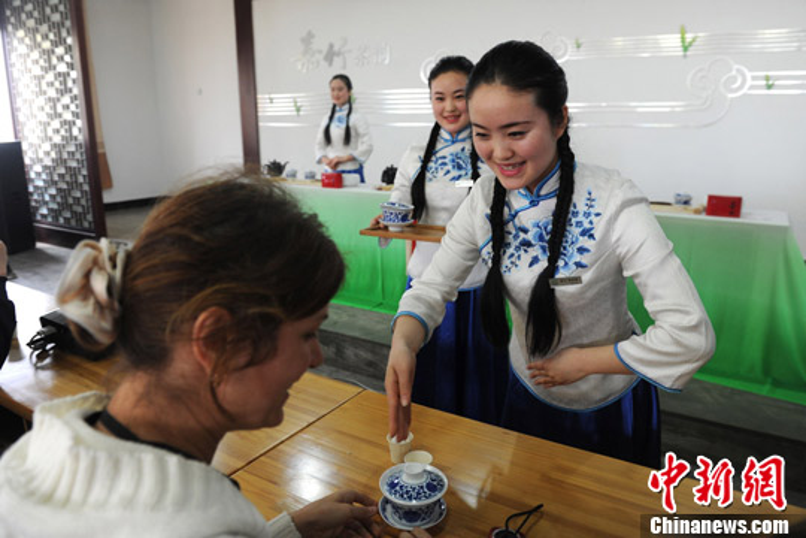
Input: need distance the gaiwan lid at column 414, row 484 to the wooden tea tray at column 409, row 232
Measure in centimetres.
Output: ~109.9 cm
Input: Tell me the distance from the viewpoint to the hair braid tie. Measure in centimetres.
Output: ~78.1 cm
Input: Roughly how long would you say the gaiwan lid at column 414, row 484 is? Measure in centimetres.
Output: ~9.2 cm
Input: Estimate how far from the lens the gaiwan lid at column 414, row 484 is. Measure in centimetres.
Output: ~104.5 cm
